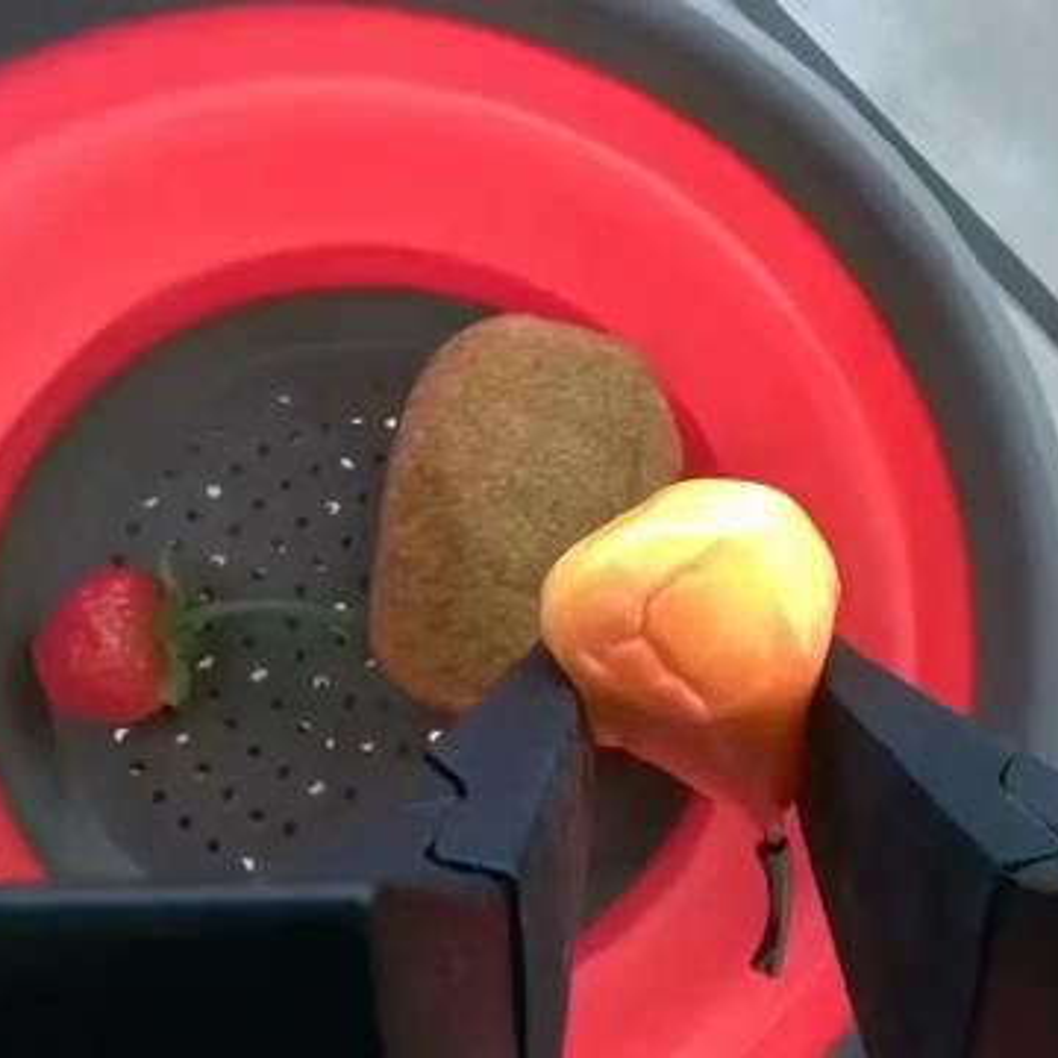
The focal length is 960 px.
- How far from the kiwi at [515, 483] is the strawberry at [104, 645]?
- about 7.7 centimeters
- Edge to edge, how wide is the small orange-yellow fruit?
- about 2.8 centimeters
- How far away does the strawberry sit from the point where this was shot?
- about 16.1 centimeters
